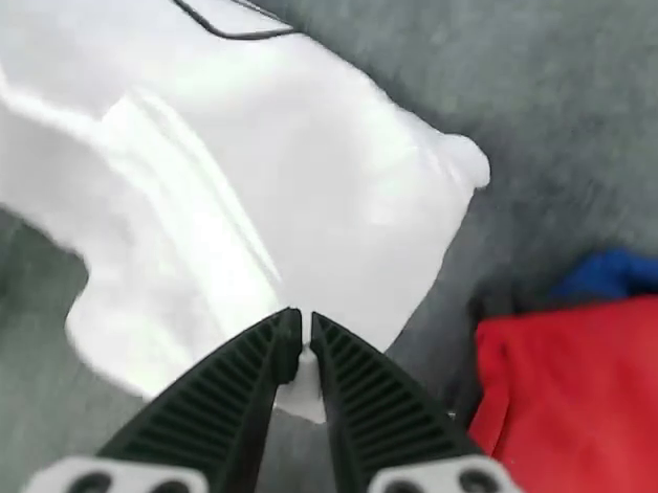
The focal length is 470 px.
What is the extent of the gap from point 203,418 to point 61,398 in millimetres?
233

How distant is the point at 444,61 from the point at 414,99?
0.026 metres

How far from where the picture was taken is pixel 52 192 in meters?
0.225

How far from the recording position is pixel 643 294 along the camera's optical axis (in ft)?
0.872

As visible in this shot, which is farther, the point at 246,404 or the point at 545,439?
the point at 545,439

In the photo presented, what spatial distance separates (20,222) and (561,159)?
0.996 feet

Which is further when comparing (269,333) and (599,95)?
(599,95)

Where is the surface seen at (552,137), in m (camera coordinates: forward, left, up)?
(0.273, -0.127, 0.062)

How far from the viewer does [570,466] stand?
9.30 inches

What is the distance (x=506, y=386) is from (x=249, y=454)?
0.151 meters

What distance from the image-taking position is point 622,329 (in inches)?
8.80

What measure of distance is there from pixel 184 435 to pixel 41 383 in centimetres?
23.8

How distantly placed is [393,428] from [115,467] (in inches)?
1.87

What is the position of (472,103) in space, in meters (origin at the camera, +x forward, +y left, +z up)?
(0.267, -0.080, 0.080)

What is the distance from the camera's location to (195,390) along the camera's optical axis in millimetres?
96

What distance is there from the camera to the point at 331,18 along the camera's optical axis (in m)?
0.255

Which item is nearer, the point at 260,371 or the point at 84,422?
the point at 260,371

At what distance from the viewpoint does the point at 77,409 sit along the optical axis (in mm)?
275

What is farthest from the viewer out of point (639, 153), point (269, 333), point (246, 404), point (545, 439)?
point (639, 153)

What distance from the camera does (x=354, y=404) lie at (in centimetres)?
9.7

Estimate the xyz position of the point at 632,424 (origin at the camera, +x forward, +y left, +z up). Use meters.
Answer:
(0.236, -0.149, -0.087)

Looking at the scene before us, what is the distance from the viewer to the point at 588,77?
0.885ft

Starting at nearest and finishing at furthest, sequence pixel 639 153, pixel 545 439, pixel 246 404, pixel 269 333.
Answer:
pixel 246 404 → pixel 269 333 → pixel 545 439 → pixel 639 153
